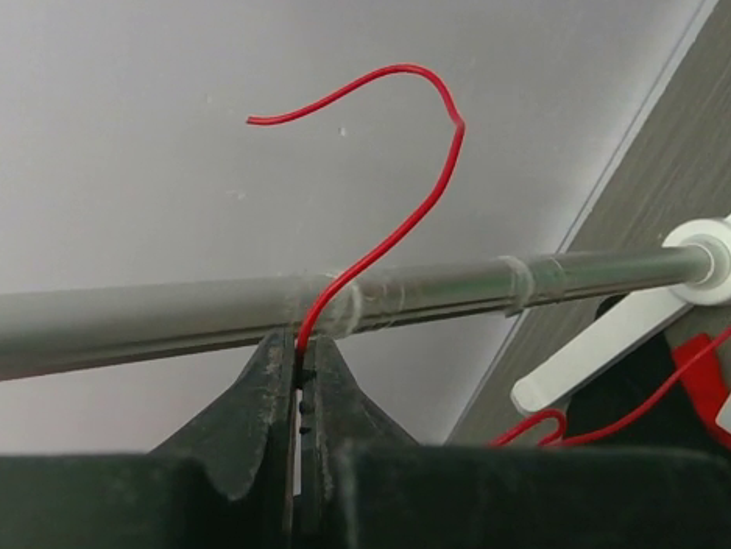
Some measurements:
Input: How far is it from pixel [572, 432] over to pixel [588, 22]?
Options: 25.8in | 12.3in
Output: 12.3in
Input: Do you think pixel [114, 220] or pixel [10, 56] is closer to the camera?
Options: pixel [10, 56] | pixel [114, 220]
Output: pixel [10, 56]
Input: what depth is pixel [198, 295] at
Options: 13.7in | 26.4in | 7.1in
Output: 7.1in
